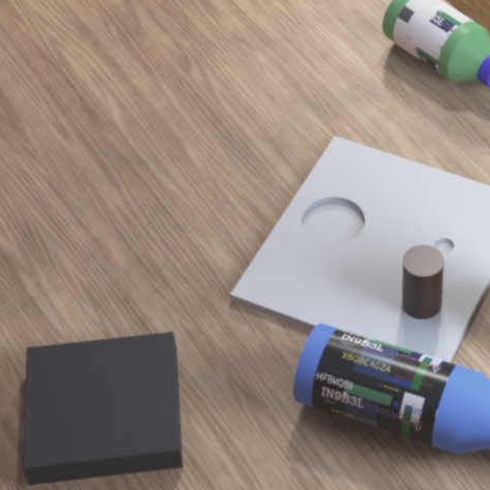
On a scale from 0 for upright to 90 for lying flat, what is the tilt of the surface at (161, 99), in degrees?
90
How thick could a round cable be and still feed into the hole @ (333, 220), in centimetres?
5
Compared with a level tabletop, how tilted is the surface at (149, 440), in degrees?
0
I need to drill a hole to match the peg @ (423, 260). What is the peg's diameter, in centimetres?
3
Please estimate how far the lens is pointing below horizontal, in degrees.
49
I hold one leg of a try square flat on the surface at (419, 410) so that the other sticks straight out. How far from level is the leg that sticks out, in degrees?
40
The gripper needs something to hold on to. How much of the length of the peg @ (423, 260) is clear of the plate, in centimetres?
6
